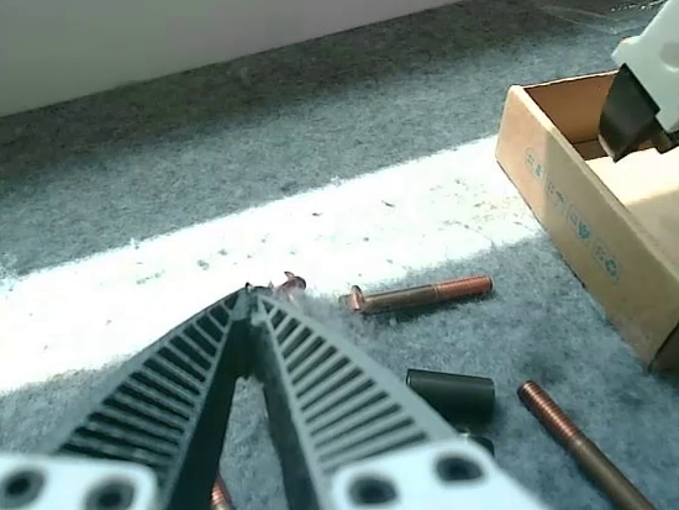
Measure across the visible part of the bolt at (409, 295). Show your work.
True size ~ 7.6 cm
Opposite edges: (340, 302), (493, 288)
Size in pixels = sqrt((493 - 340)**2 + (302 - 288)**2) = 154 px
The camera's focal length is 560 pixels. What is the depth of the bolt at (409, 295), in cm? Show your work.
Distance = focal length * true size / size in pixels = 560 * 7.6 / 154 = 27.6 cm
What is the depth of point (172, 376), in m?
0.10
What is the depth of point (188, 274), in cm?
29.9
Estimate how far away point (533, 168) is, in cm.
29.6
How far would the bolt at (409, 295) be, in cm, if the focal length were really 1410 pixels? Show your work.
Distance = focal length * true size / size in pixels = 1410 * 7.6 / 154 = 69.6 cm
